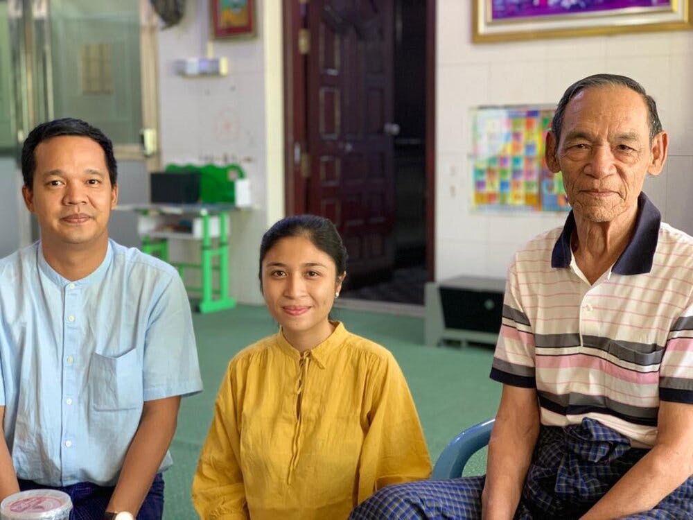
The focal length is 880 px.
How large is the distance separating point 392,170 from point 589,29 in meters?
2.29

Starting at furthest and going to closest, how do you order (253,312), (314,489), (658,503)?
(253,312), (314,489), (658,503)

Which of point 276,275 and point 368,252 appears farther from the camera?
point 368,252

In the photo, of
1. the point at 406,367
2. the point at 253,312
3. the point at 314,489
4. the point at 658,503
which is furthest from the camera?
the point at 253,312

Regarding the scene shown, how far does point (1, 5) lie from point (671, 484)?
5.71 metres

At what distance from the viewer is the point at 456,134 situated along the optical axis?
15.8 feet

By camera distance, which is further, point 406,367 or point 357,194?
point 357,194

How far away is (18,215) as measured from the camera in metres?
6.00

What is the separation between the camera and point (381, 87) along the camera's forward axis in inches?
246

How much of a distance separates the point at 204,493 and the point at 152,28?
182 inches

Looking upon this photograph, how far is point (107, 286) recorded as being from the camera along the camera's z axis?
1724mm

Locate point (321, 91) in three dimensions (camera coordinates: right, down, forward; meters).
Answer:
(-0.16, -1.09, 5.70)

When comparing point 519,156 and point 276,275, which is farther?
point 519,156

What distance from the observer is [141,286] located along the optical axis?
173 centimetres

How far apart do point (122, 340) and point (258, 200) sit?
3892 millimetres

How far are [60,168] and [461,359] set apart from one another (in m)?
2.85

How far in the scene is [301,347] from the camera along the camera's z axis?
1.72 meters

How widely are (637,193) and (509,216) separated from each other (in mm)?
3262

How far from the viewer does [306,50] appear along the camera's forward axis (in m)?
5.55

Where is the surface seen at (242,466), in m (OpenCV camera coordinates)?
(-0.20, 0.40, 1.71)

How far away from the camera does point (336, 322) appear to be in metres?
1.78

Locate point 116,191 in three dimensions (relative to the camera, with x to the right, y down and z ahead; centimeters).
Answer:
(-46, -14, 178)

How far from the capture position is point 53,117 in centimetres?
591
